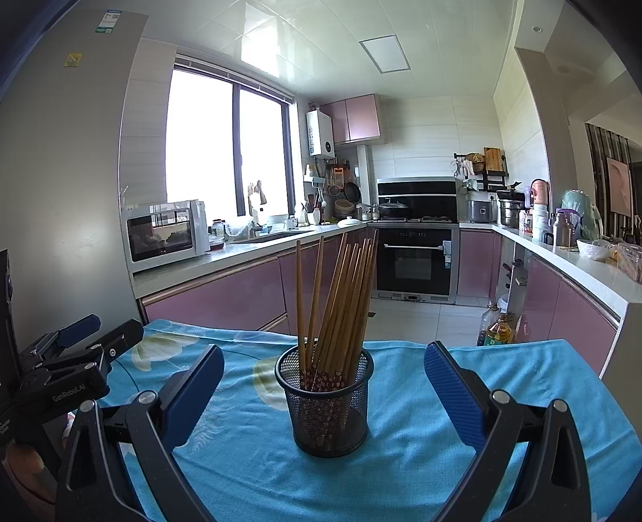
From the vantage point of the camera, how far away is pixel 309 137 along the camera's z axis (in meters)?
2.342

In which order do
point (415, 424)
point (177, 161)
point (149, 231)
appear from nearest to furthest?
point (415, 424)
point (149, 231)
point (177, 161)

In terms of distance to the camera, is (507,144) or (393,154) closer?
(507,144)

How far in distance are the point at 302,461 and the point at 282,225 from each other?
2.015m

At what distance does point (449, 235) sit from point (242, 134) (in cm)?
203.6

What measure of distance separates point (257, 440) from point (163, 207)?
3.055 ft

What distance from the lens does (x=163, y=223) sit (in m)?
0.821

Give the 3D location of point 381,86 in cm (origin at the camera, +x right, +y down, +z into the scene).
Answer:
(62.8, -203.6, 197.2)

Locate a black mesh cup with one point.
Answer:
[327, 406]

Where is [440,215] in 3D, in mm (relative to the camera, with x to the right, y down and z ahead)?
(1255, -666, 2347)

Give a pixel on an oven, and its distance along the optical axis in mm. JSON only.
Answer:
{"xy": [415, 261], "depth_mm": 2257}

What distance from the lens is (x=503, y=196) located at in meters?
1.496

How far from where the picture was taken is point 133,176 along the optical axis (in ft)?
3.028

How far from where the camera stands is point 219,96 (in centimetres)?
143.7

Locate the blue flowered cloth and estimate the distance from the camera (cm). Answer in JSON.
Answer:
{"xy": [421, 442], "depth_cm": 20.1}

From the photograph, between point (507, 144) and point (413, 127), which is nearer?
point (507, 144)

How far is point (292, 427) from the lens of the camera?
224 millimetres

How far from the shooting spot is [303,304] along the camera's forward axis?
1.490 metres

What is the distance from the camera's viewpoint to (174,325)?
0.517 meters

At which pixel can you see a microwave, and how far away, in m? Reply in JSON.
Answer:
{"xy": [165, 235], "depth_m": 0.836}

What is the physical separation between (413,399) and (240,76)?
2350 millimetres
